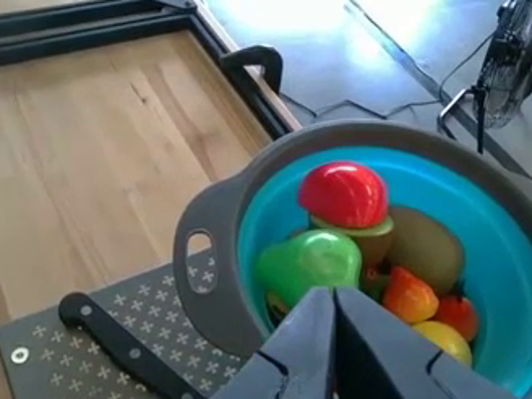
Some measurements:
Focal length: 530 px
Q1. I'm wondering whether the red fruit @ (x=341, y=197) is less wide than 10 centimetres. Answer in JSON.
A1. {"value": true}

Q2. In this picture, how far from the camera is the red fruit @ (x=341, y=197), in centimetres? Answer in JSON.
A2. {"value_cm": 31}

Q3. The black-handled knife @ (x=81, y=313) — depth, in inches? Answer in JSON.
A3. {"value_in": 12}

